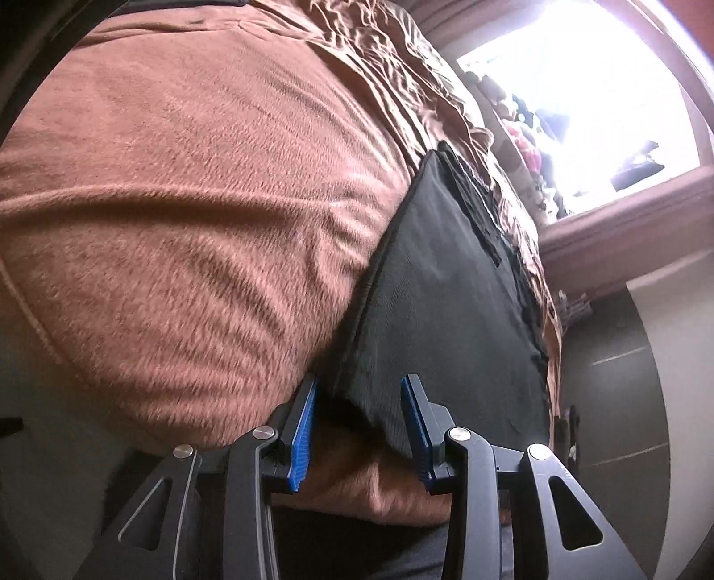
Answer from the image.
The black garment @ (451,294) is at a depth of 21.3 cm.
The distance between the lens and the brown fleece blanket @ (187,214) is 8.5 cm.
Of the spot at (289,479) and the spot at (385,352), the camera is closer to the spot at (289,479).
In this image, the depth of the spot at (425,159) is roughly 31.6 cm.
The vector from the brown fleece blanket @ (187,214) to the black garment @ (451,294) has a length of 19.2 cm.
A string stretched from the spot at (385,352) to the spot at (344,397) would measure 3.7 cm.
Of the pair the spot at (397,515) and the spot at (173,184), the one farther out is the spot at (397,515).
The z-distance from the camera to the spot at (344,397) is 10.4 cm.
